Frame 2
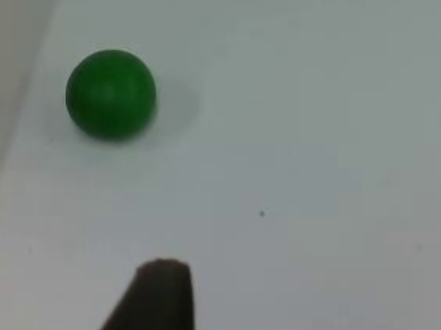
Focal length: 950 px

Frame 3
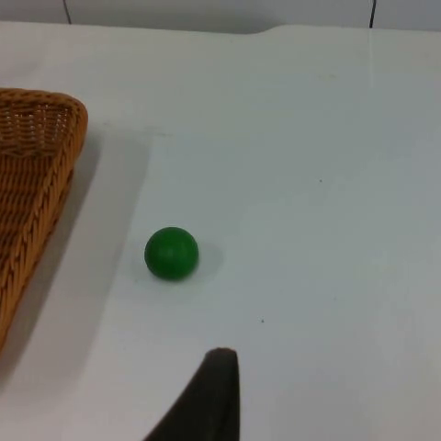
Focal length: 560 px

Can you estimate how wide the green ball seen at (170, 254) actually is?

Roughly 4.4 centimetres.

